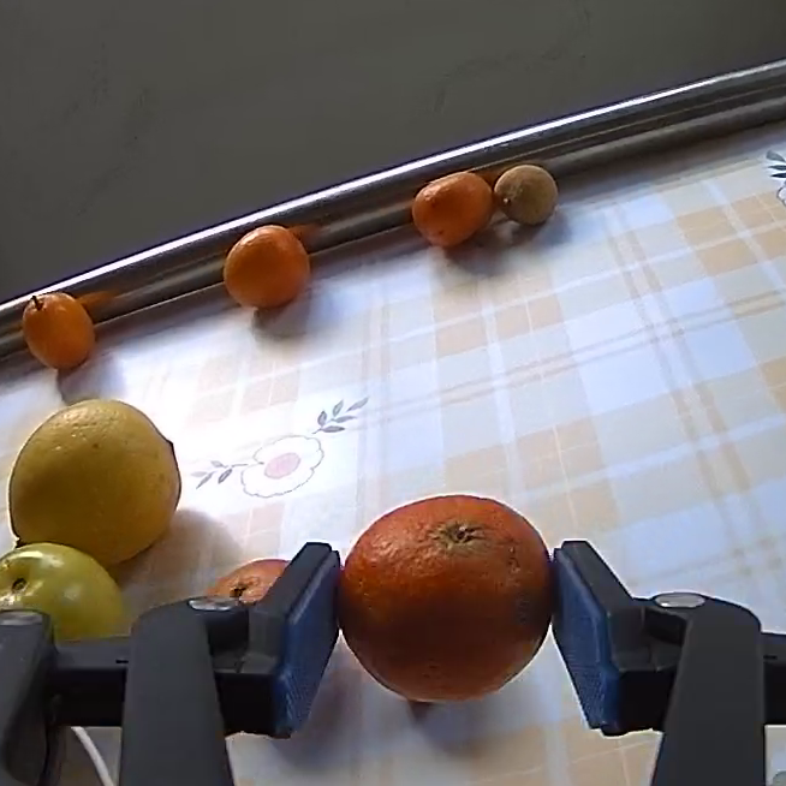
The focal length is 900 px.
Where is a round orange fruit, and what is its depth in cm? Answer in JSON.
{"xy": [446, 595], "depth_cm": 11.3}
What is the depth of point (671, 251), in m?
0.332
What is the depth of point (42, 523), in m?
0.259
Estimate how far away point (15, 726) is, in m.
0.066
